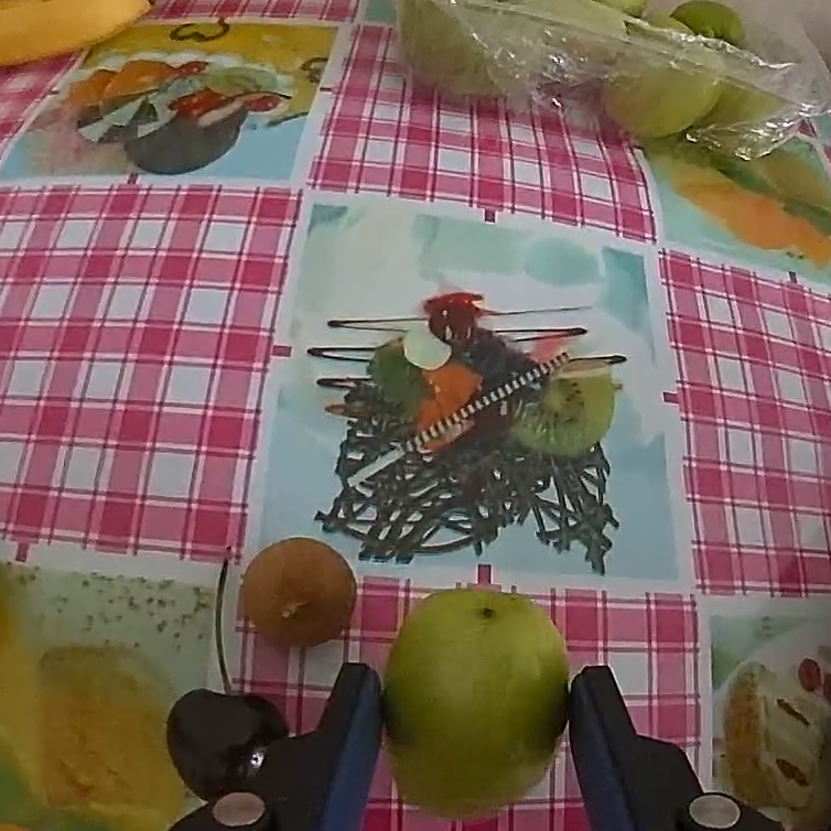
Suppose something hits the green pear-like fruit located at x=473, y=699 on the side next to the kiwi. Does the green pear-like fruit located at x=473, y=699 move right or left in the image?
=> right
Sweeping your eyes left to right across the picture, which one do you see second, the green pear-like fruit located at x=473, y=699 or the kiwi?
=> the green pear-like fruit
